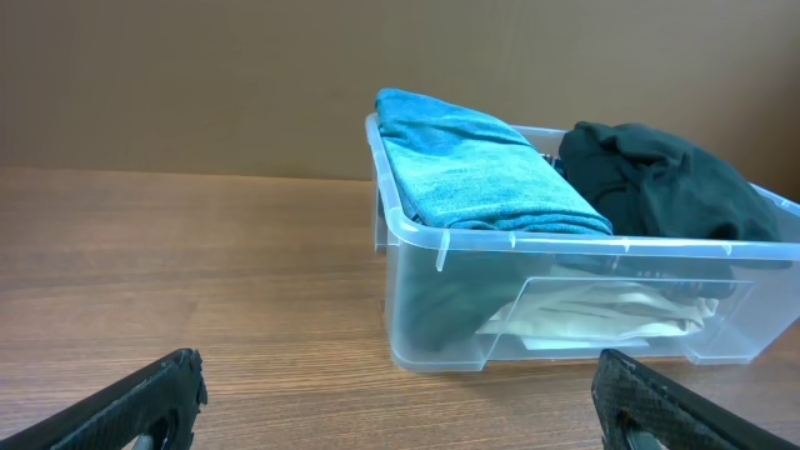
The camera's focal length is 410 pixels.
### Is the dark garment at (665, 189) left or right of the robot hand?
right

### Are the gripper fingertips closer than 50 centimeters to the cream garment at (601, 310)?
yes

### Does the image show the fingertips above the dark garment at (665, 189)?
no

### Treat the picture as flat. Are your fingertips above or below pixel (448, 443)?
above

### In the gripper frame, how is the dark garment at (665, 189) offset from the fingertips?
right 22.7 centimeters; down 5.1 centimeters; forward 25.4 centimeters

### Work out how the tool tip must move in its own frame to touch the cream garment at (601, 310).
right 15.6 centimeters; down 12.4 centimeters; forward 18.2 centimeters

